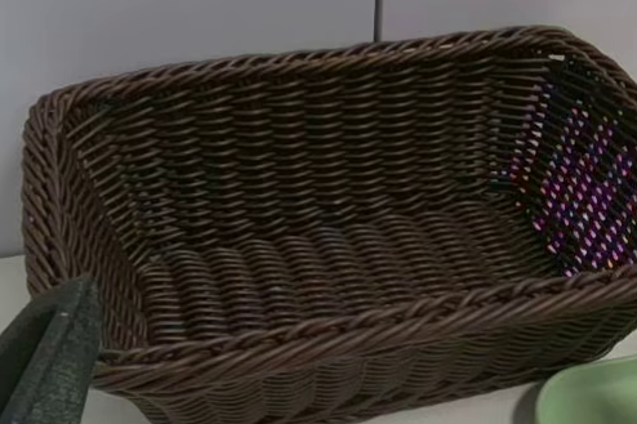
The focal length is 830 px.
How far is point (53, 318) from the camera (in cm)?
10.6
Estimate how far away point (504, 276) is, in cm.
45.6
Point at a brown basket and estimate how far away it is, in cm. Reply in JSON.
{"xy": [381, 227], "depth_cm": 48.5}
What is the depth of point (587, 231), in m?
0.44
